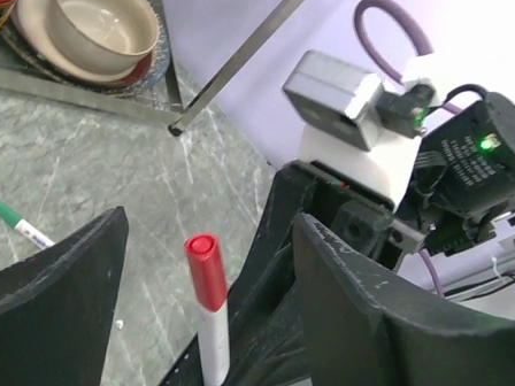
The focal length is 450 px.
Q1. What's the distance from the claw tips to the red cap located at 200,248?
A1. I'd put it at 0.013 m.

